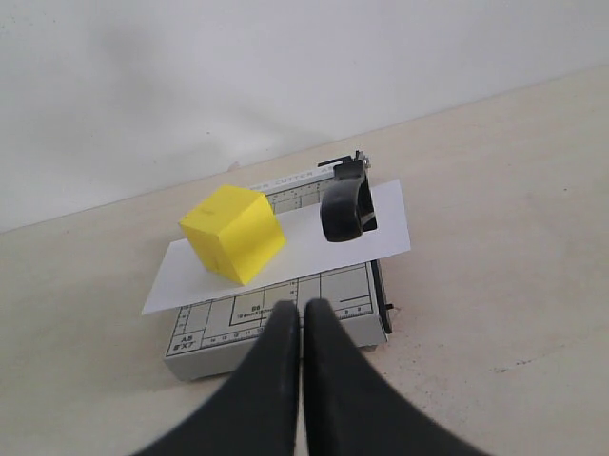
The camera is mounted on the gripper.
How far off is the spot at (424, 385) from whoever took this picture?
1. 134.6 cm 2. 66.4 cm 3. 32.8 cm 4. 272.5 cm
3
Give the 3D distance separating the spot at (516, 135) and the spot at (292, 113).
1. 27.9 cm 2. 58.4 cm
1
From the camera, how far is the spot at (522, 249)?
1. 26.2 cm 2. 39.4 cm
2
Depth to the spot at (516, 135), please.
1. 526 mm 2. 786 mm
1
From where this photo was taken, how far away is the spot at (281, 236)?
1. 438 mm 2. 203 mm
1
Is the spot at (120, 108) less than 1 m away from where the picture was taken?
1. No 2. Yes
2
